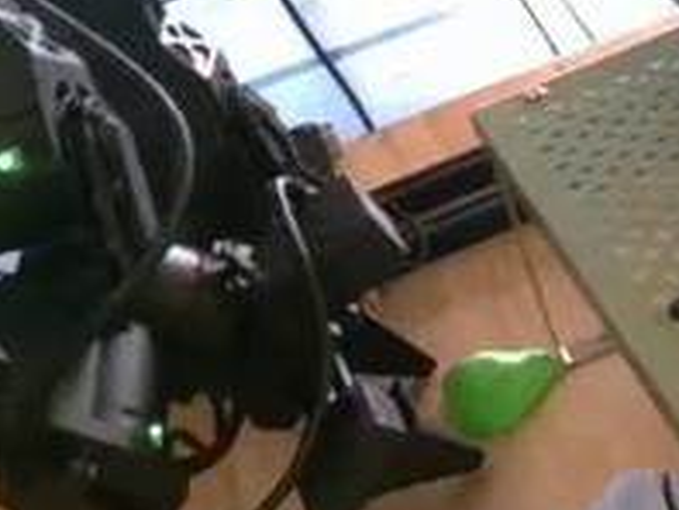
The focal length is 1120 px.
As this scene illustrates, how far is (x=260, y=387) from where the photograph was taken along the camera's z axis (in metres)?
0.498

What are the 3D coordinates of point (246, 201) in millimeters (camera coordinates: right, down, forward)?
(-47, -28, 631)

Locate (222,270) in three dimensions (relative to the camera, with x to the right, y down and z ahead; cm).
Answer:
(-4.7, 0.7, 49.4)

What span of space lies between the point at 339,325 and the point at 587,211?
15.0 centimetres

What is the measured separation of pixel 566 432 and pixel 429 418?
0.079m

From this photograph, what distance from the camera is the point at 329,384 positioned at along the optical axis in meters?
0.479

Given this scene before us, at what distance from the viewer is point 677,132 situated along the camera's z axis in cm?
42.9

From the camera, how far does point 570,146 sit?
448 millimetres

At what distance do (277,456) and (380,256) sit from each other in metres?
0.154

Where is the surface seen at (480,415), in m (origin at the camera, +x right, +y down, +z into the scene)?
(0.071, 0.080, 0.550)

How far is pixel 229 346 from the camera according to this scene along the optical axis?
48.3cm

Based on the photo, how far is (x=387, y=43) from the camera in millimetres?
3012

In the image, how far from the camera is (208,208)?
61.6cm

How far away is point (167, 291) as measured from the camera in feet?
1.504

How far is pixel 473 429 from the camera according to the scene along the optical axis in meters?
0.554
